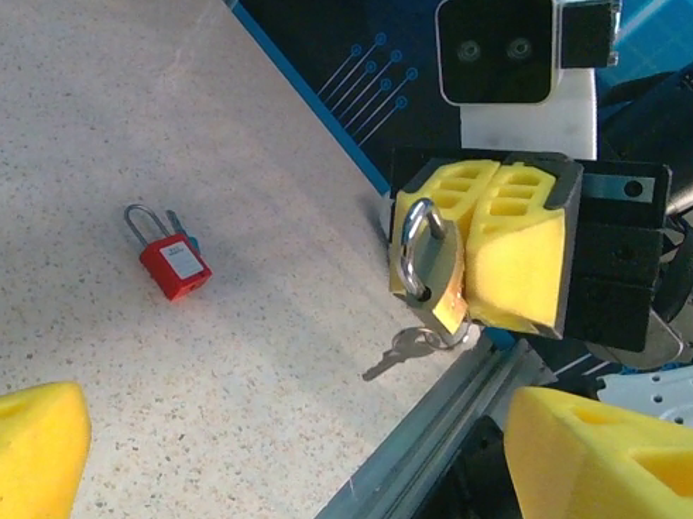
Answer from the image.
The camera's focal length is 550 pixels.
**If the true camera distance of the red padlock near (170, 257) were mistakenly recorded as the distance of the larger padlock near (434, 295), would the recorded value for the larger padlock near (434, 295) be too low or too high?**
too high

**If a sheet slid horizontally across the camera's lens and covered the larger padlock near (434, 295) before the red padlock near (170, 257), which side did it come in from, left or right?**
right

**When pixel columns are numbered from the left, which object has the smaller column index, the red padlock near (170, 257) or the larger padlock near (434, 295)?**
the red padlock

